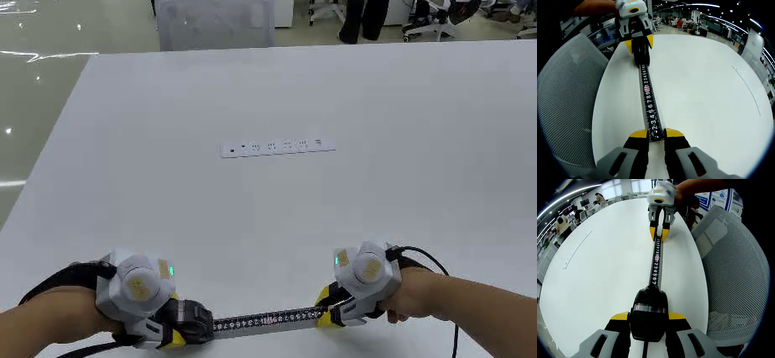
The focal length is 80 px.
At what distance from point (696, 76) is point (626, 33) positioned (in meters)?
0.243

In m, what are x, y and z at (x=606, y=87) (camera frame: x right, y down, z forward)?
(-0.144, -0.014, 0.191)

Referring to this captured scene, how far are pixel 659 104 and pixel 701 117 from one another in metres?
0.089

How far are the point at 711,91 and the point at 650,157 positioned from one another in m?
0.199

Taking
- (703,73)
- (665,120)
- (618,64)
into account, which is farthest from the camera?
(618,64)

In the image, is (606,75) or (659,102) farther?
(606,75)

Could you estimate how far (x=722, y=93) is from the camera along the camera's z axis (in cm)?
16.0

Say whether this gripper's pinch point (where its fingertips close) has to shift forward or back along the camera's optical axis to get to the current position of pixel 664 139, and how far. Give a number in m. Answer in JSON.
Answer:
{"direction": "back", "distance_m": 0.026}

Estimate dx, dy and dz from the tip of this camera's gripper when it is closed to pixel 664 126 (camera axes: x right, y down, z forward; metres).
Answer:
(0.009, -0.003, 0.003)

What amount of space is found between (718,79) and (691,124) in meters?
0.175

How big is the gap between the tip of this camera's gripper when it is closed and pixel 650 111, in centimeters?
3.3

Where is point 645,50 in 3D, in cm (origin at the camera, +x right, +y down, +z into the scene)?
(-3.1, -11.1, 18.9)

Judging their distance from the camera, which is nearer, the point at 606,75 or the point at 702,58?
the point at 606,75

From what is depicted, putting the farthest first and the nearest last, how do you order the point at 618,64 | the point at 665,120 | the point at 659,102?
the point at 618,64, the point at 659,102, the point at 665,120

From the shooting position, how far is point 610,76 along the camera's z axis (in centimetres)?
21.7

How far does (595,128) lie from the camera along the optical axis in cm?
12.2

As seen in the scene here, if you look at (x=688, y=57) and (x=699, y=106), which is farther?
(x=688, y=57)

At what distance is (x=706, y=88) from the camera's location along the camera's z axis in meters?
0.173

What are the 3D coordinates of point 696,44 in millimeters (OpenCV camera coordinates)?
(228, -278, 355)

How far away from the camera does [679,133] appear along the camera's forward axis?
87mm

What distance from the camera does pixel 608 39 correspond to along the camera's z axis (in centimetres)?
80.9

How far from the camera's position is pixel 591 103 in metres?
0.178

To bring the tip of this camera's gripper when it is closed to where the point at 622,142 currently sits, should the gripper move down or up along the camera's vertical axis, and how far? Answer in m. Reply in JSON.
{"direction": "down", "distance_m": 0.029}

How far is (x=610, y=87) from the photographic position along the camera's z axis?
0.190m

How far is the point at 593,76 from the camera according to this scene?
0.702 ft

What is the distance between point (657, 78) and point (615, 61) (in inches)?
8.04

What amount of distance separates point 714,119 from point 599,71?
394mm
